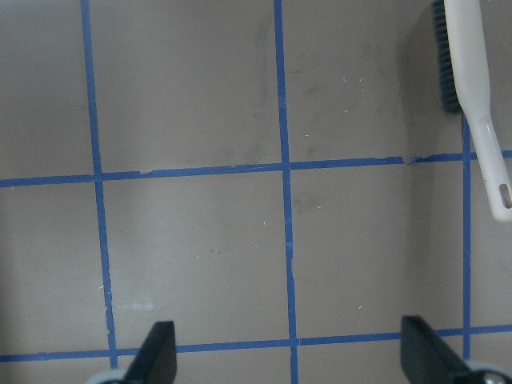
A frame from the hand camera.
If the end effector travels 20 in straight along where it's pointed, does it stop short of the white brush handle at [465, 26]? Yes or no?
No
what in-plane offset gets the end effector aligned with the white brush handle at [465, 26] in the wrist cam view
Answer in inches. A rough figure will do.
9 in to the right, 9 in up
